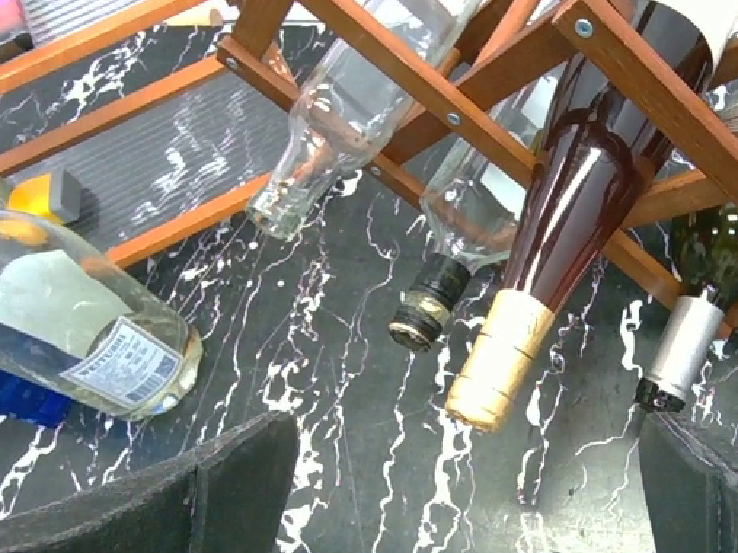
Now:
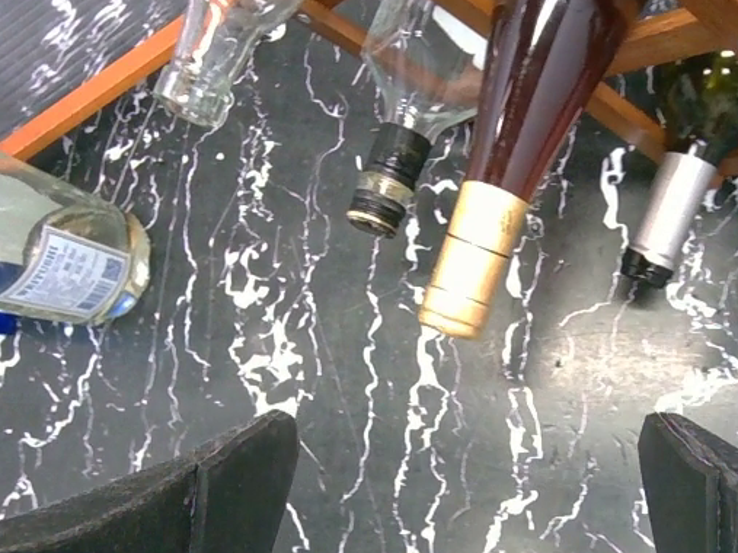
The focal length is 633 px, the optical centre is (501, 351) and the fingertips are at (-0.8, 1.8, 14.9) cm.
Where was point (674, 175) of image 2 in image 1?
[687, 314]
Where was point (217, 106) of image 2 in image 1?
[294, 224]
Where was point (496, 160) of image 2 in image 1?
[528, 273]
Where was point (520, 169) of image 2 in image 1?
[549, 281]
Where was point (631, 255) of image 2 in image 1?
[645, 384]
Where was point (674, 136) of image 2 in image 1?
[687, 282]
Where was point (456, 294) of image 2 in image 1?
[483, 384]
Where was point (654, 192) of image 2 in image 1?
[668, 331]
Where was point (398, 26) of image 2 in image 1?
[454, 178]
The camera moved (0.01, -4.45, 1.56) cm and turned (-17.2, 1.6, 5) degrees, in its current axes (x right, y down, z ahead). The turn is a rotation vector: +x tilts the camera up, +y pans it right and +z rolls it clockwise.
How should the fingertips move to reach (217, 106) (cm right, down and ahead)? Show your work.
Same point in image 1: (294, 224)
Lens distortion: small
With the camera's turn undone = (294, 224) rotated by (17.2, -1.6, -5) degrees = (229, 27)
Parallax in y = 27 - 106 = -79 px
Pixels from centre = 27 - 351 = -324 px
Depth = (focal length * move down - pixels from centre * move ahead) / parallax = (633 * (-4.45) - (-324) * 1.56) / (-79) = (-2816.85 - (-505.44)) / (-79) = -2311.41 / (-79) = 29.3 cm
Right of the camera ≈ -13.3 cm
Down from the camera ≈ -11.5 cm
Offset = (right, down, depth) - fingertips = (-13.3, -11.5, 29.3) - (-0.8, 1.8, 14.9) = (-12.5, -13.3, 14.4) cm
Between the fingers? no
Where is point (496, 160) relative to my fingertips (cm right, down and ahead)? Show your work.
Same point in image 1: (528, 273)
Lens distortion: small
With the camera's turn undone = (528, 273) rotated by (17.2, -1.6, -5) degrees = (495, 65)
Parallax in y = 65 - 160 = -95 px
Pixels from centre = 65 - 351 = -286 px
Depth = (focal length * move down - pixels from centre * move ahead) / parallax = (633 * (-4.45) - (-286) * 1.56) / (-95) = (-2816.85 - (-446.16)) / (-95) = -2370.69 / (-95) = 25.0 cm
Right of the camera = (x - centre x) * depth / focal length = (496 - 501) * 25.0 / 633 = -0.2 cm
Down from the camera = (y - centre y) * depth / focal length = (160 - 351) * 25.0 / 633 = -7.5 cm
Offset = (right, down, depth) - fingertips = (-0.2, -7.5, 25.0) - (-0.8, 1.8, 14.9) = (0.6, -9.3, 10.1) cm
Between the fingers? no
